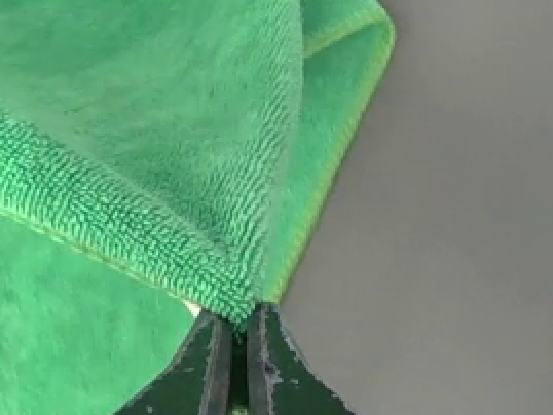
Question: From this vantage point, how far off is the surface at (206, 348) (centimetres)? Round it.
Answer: 12

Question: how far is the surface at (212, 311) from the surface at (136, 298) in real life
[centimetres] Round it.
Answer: 15

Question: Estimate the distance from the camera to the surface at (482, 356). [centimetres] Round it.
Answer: 27

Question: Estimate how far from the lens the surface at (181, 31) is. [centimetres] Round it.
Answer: 25

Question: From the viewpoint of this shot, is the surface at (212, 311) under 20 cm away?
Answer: Yes

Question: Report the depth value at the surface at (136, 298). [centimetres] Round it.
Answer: 28

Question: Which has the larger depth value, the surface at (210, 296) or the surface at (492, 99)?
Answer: surface at (492, 99)

